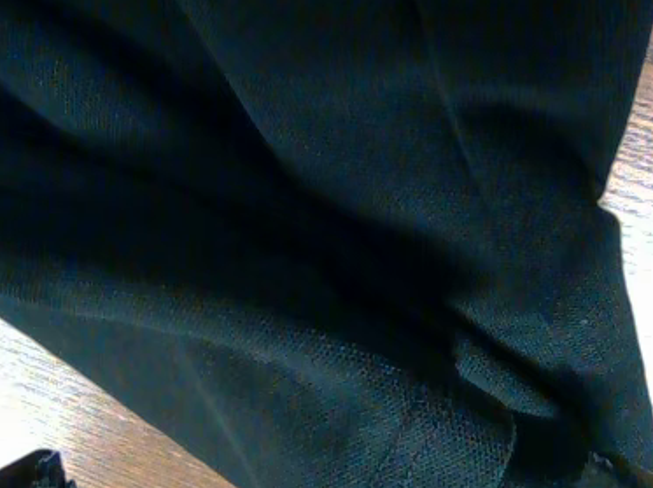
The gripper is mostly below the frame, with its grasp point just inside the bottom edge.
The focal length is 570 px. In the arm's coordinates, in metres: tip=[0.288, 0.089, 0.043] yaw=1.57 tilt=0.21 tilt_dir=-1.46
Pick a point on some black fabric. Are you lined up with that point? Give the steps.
Black fabric: pixel (245, 168)
Going straight down, the gripper lands at: (343, 410)
Error right in the image ≈ -0.028 m
Error up in the image ≈ 0.039 m
Image right, in the arm's axes = (cos(yaw), sin(yaw)) = (cos(1.57), sin(1.57)) = (0.001, 1.000)
Image up, in the arm's axes = (-sin(yaw), cos(yaw)) = (-1.000, 0.001)
Move = error right × image right + error up × image up = -0.028 × (0.001, 1.000) + 0.039 × (-1.000, 0.001) = (-0.039, -0.028) m
Target = tip + move = (0.288, 0.089) + (-0.039, -0.028) = (0.249, 0.061) m
Length of the move = √((-0.039)² + (-0.028)²) = 0.048 m
Lined up (within 0.02 m)? 0.048 ≥ 0.02, so no
